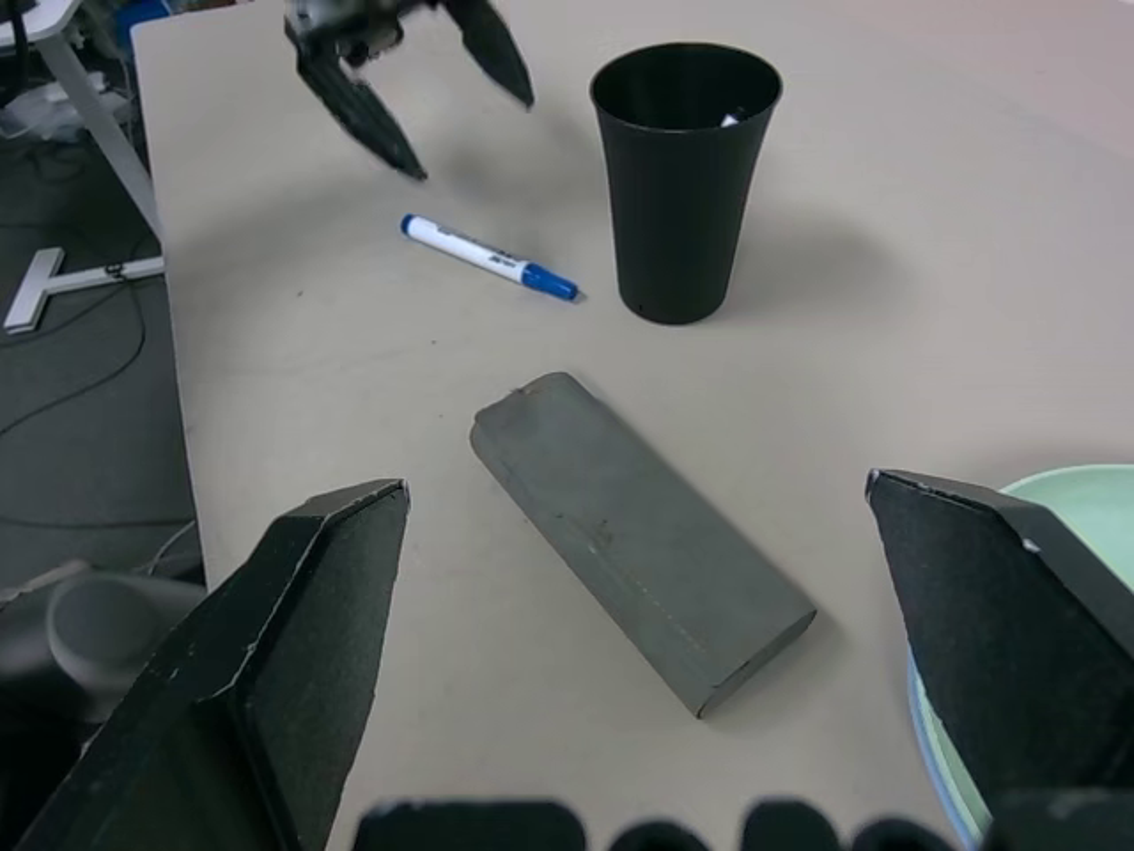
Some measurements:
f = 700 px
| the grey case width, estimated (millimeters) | 56 |
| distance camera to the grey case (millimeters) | 249 |
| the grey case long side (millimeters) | 151 |
